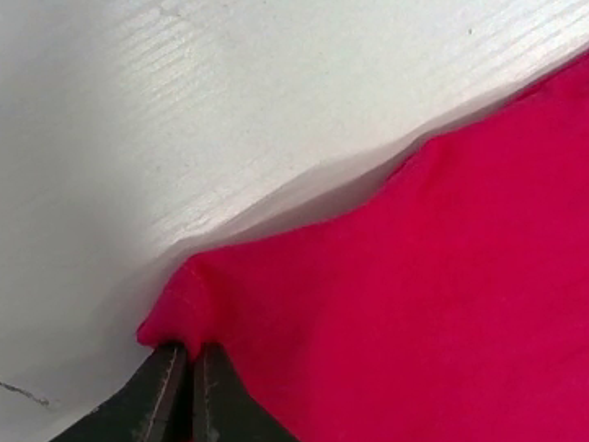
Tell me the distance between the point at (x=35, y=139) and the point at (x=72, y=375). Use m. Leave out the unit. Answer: 0.054
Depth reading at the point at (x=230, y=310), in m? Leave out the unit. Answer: 0.147
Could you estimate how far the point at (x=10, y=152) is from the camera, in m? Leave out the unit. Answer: 0.123
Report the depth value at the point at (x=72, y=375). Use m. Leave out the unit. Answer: 0.139
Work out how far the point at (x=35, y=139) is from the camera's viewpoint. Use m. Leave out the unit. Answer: 0.124
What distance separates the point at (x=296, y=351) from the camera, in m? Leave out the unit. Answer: 0.155
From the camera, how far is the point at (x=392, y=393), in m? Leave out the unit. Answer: 0.170
